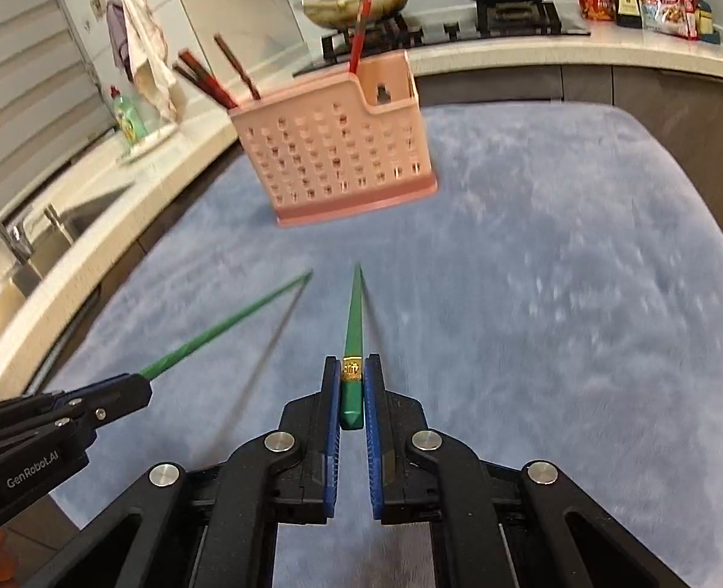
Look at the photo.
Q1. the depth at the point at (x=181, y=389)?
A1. 11.3 in.

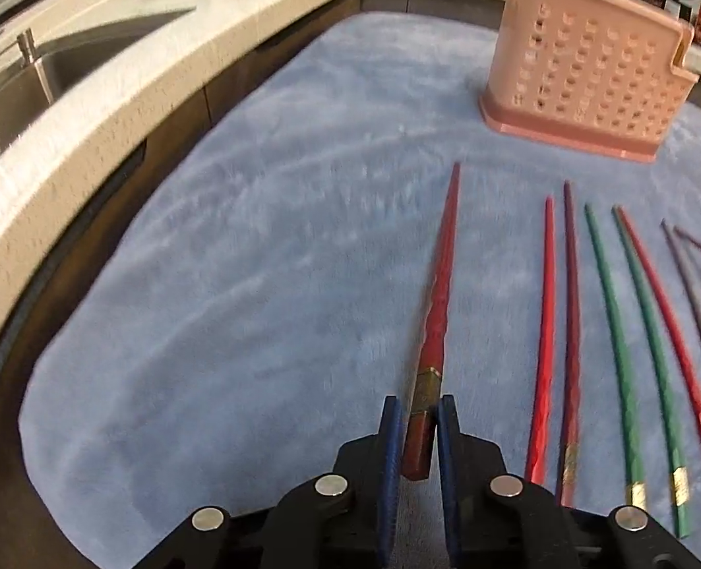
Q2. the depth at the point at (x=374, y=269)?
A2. 9.0 in.

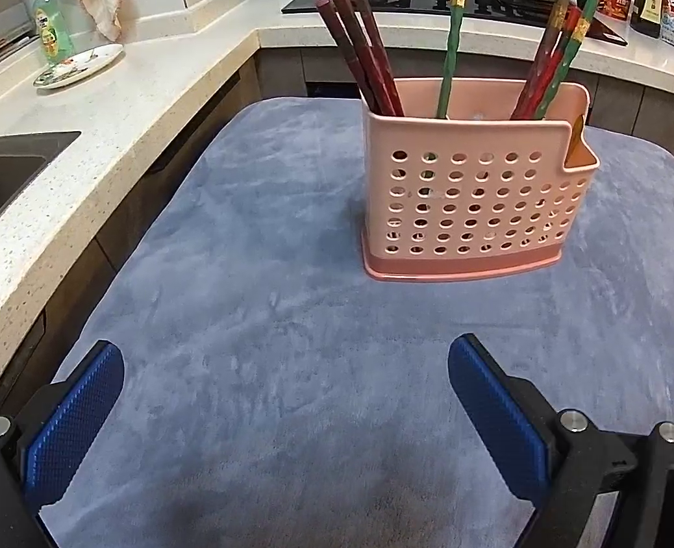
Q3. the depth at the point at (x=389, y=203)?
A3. 10.7 in.

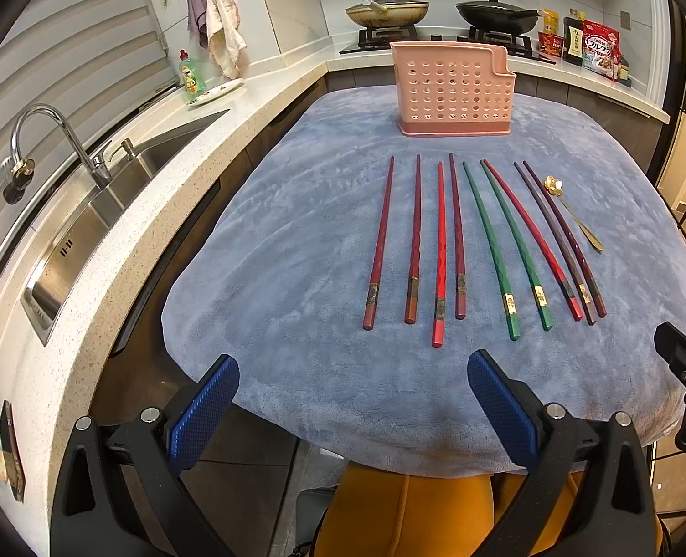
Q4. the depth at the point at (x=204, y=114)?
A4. 22.1 in.

